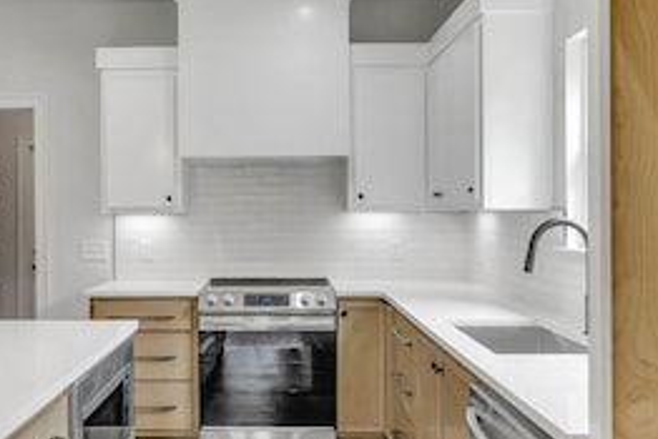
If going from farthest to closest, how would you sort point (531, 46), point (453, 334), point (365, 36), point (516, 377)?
1. point (365, 36)
2. point (531, 46)
3. point (453, 334)
4. point (516, 377)

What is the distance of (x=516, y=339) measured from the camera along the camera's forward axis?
2.56m

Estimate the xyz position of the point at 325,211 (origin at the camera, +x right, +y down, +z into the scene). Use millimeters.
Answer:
(-45, -46, 4244)

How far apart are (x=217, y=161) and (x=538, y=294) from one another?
2042 mm

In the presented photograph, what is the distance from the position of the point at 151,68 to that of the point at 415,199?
1749mm

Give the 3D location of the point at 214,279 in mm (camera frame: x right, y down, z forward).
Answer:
(-722, 374, 4001)

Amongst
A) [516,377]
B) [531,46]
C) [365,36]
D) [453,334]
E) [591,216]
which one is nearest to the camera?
[591,216]

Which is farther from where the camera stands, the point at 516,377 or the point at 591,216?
the point at 516,377

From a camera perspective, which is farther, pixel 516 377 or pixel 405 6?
pixel 405 6

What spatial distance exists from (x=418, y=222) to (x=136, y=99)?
191 cm

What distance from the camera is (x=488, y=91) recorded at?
2.97m

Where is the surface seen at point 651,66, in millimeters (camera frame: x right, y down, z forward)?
(570, -273, 1239)

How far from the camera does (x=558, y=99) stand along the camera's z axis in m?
2.94

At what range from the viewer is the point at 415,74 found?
3952 mm

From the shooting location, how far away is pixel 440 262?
4.25 metres

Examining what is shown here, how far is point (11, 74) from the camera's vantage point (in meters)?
4.13

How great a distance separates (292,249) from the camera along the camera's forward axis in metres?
4.23

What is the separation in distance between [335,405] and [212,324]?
79 centimetres

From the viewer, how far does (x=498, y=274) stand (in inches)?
144

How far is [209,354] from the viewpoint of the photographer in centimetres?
349

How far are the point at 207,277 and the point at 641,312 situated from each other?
3247 mm

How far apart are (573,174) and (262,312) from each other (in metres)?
1.67

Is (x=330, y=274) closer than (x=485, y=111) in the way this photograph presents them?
No
